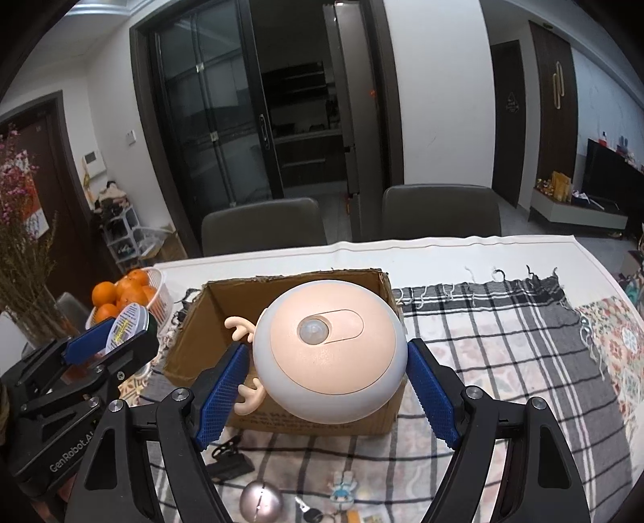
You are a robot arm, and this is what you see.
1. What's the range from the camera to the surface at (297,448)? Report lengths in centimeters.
Its depth is about 26.1 centimeters.
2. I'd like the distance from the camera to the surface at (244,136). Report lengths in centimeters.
Maybe 127.0 centimeters.
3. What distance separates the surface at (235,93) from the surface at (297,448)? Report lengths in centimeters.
My estimate is 161.7 centimeters.
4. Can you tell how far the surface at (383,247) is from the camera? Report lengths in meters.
It's about 0.592 meters away.
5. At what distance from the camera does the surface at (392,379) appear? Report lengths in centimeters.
Approximately 9.1 centimeters.
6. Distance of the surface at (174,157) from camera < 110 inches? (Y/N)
Y
